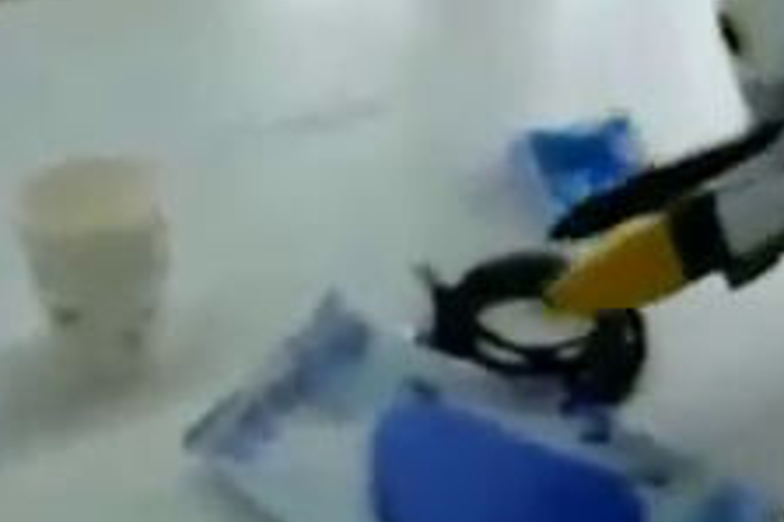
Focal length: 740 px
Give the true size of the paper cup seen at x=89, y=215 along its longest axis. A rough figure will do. 4 inches
